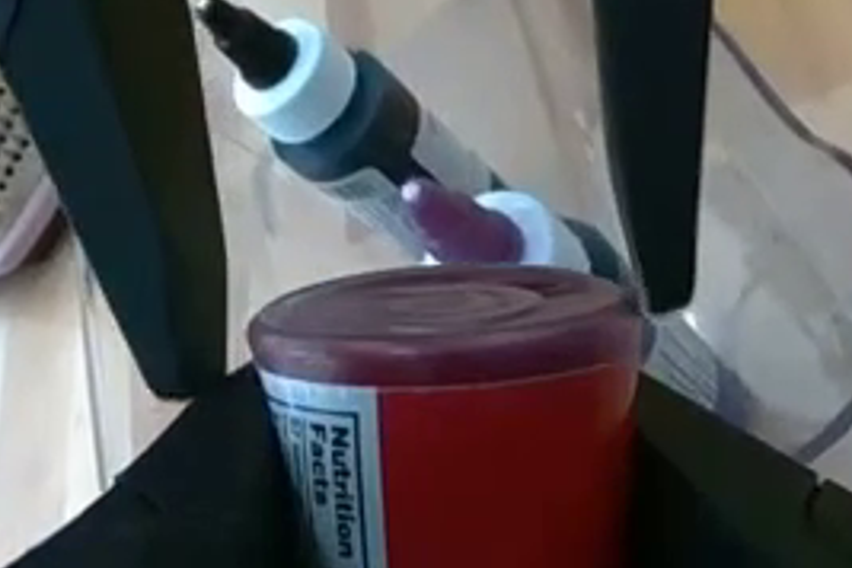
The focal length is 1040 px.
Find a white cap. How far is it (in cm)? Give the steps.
Position in the image: (298, 103)
Edges: (265, 133), (329, 38)
Apparent span = √((329 - 265)² + (133 - 38)²) = 115 px
Physical span ≈ 2.7 cm
Distance from the camera = focal length · physical span / apparent span = 1040 · 2.7 / 115 = 24.4 cm
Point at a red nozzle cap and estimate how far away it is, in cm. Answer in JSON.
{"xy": [470, 234], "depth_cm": 17.8}
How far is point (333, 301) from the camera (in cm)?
9.1
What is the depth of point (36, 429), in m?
0.396
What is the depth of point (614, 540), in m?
0.081
